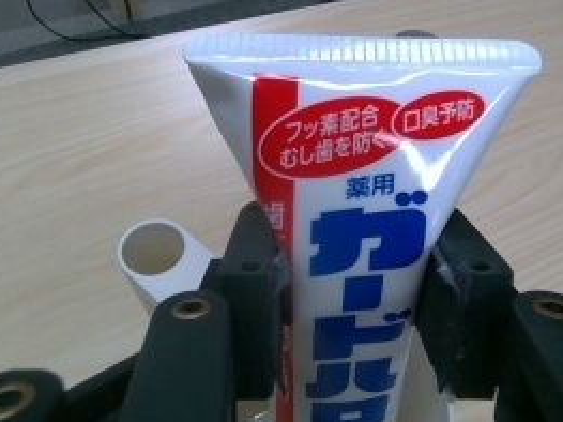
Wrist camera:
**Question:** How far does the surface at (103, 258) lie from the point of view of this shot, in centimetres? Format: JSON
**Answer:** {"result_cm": 26}

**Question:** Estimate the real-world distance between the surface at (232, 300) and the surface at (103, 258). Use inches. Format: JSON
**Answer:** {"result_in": 8}

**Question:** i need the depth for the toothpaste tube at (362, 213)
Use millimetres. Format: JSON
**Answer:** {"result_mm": 78}

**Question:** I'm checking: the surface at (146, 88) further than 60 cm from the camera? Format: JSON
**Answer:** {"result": false}

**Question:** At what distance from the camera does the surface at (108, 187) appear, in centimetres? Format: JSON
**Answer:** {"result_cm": 28}

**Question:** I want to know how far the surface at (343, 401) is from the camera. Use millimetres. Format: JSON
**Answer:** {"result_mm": 95}

